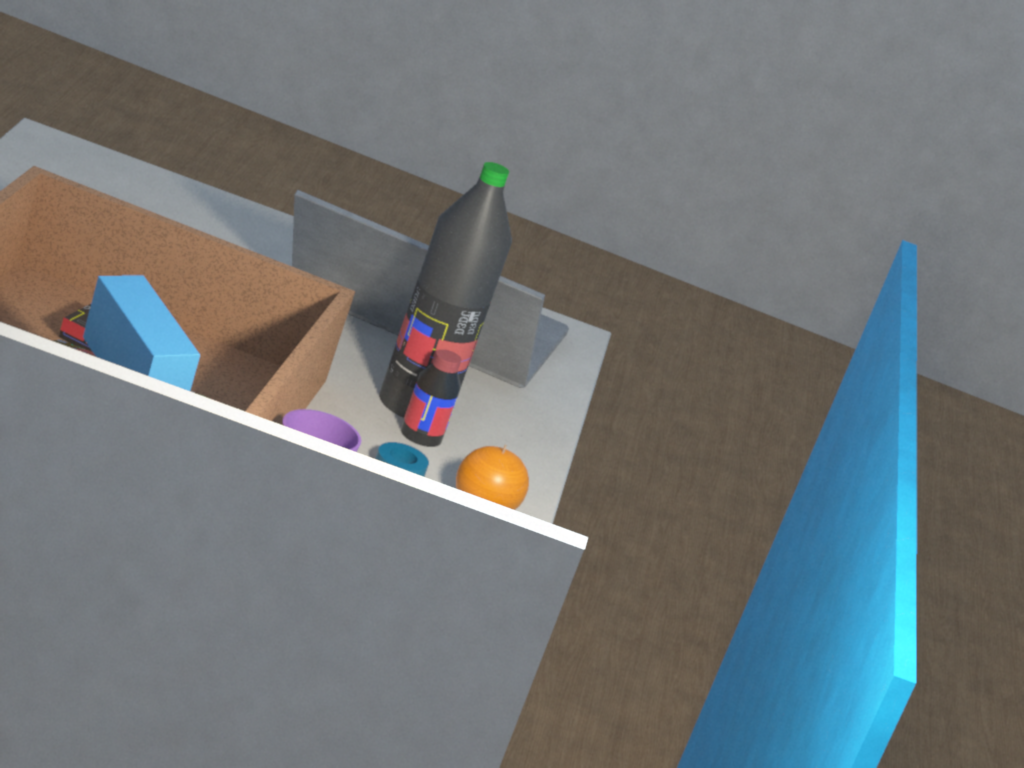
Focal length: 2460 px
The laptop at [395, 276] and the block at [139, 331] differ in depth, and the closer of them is the block.
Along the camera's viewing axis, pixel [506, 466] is 265 centimeters out.
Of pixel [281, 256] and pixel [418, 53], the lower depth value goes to pixel [281, 256].
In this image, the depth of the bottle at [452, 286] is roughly 276 centimeters.
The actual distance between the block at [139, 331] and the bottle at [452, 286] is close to 43 centimeters.
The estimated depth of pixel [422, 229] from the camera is 563 centimeters.
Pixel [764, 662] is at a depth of 299 centimeters.
